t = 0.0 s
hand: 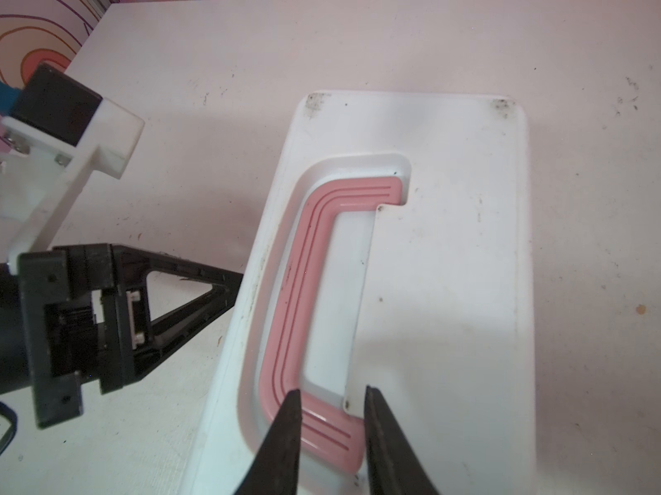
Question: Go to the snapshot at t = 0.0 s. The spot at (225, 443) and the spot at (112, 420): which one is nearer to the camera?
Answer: the spot at (225, 443)

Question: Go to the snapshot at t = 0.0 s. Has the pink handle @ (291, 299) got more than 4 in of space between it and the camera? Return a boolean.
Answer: true

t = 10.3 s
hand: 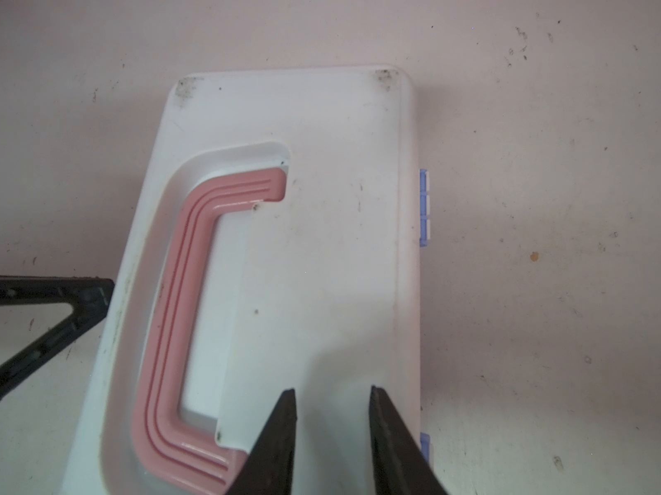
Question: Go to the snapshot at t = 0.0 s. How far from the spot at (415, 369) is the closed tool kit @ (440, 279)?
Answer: 1.6 in

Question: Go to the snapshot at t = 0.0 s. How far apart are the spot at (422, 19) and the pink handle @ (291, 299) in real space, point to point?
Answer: 16.3 in

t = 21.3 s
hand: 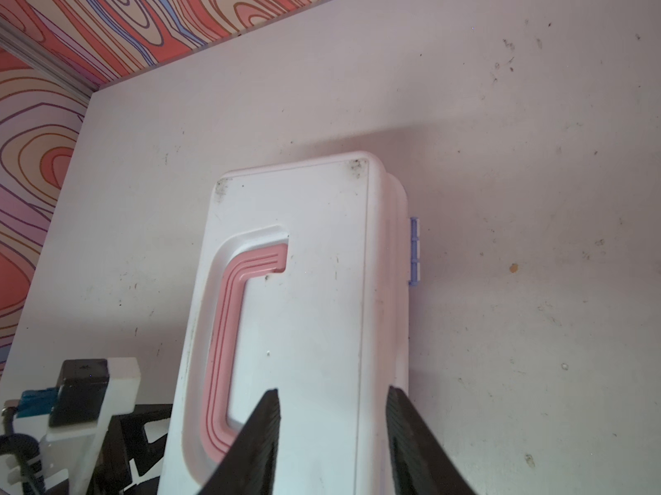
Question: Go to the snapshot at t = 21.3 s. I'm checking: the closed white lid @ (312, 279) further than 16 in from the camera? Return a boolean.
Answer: false

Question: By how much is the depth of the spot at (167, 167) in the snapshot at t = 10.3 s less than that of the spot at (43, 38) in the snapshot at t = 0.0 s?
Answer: 13.9 in

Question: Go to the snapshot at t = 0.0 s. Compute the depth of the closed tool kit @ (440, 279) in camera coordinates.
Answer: 5.1 in

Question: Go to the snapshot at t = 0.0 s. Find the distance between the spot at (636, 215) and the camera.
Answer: 9.6 in

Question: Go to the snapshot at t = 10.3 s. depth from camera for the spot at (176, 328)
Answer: 4.7 in

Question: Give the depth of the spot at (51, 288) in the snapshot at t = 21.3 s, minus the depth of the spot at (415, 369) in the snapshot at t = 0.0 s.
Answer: 14.9 in

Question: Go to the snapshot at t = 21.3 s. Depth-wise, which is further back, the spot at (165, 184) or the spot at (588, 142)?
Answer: the spot at (165, 184)

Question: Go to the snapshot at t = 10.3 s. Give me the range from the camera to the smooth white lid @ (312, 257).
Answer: 4.6 in

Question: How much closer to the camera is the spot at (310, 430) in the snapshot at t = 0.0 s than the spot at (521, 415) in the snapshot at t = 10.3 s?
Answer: 3.1 in

